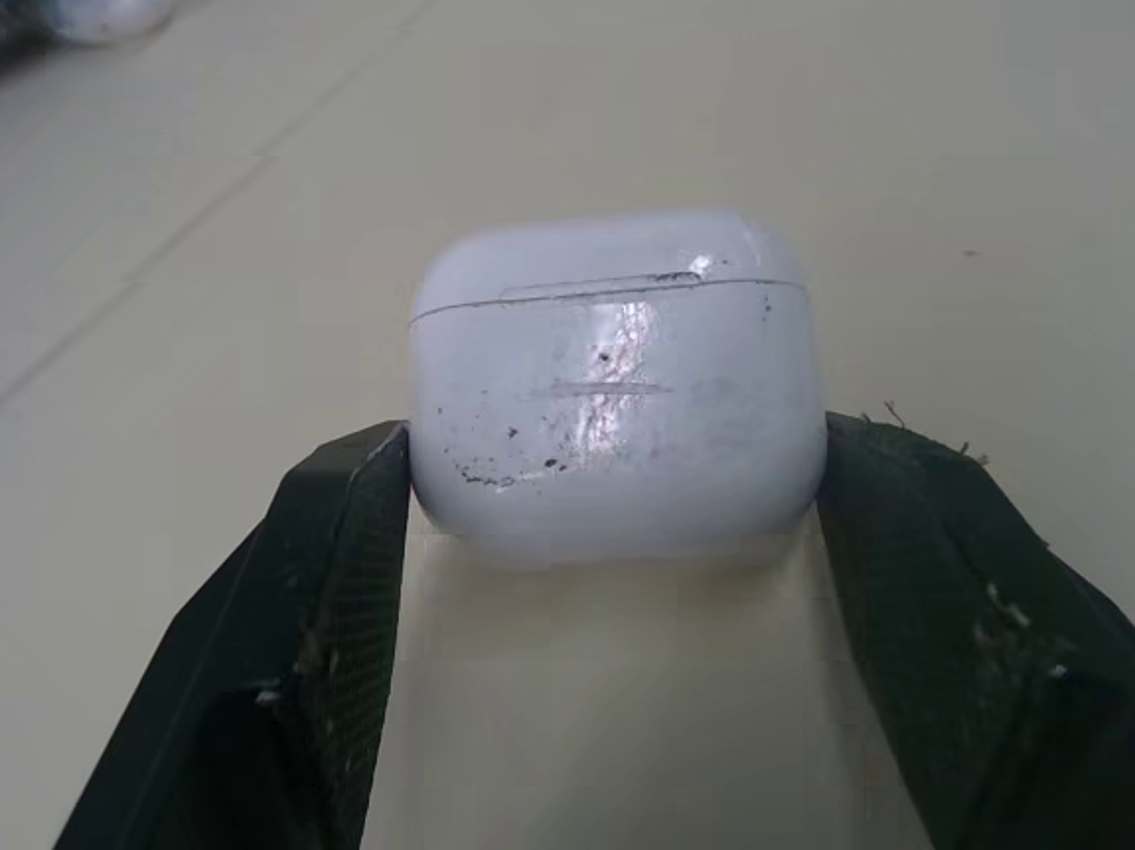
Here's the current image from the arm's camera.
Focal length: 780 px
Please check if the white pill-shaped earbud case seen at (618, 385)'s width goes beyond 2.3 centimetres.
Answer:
Yes
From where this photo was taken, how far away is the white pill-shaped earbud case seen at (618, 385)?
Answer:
About 9.2 centimetres
